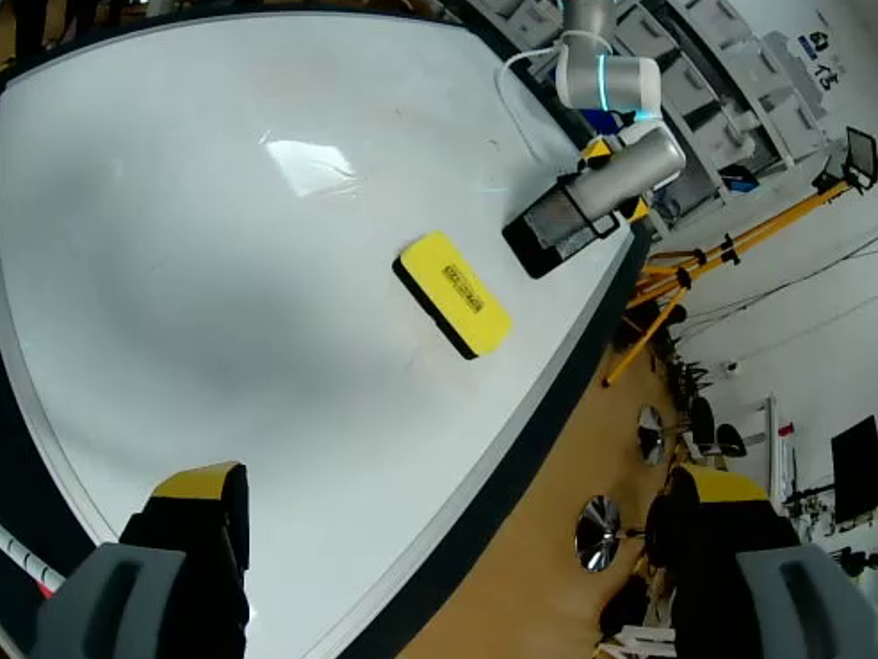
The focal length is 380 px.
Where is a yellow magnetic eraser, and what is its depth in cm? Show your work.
Location: (433, 269)
Edge pixels: (413, 245), (495, 348)
Apparent size = sqrt((495 - 413)^2 + (348 - 245)^2) = 132 px
Physical size: about 11.0 cm
Depth = focal length * physical size / apparent size = 380 * 11.0 / 132 = 31.7 cm
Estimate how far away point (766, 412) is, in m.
1.693
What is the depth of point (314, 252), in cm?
27.3
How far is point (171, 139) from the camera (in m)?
0.219
